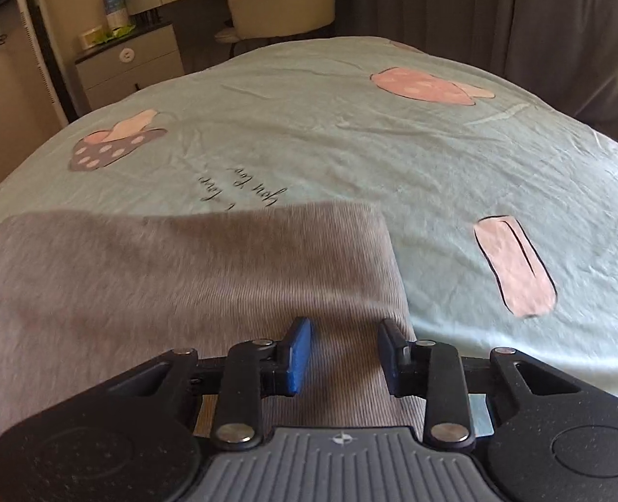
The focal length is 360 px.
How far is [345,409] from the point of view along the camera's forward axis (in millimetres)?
122

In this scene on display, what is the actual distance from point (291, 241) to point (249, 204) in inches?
4.03

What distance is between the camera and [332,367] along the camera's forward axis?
13.4 cm

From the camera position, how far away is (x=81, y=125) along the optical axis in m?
0.445

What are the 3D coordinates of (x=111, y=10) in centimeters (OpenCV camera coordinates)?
(-88.1, -101.4, 114.1)

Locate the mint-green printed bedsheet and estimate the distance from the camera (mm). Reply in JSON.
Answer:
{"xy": [484, 165], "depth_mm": 262}

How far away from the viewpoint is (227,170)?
1.014 feet

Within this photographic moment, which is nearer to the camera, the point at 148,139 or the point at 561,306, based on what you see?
the point at 561,306

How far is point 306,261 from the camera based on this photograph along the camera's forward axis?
174mm

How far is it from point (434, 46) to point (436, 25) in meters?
0.085

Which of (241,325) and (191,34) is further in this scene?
(191,34)

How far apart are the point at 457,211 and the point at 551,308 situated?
92 mm

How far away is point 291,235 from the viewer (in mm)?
186

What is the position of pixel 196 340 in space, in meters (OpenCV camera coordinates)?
(-0.051, 0.040, 0.155)

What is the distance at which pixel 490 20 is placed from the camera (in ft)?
2.747

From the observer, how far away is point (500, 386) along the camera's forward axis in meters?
0.072

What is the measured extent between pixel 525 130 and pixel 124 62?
4.318 ft

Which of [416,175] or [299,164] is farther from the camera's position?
[299,164]
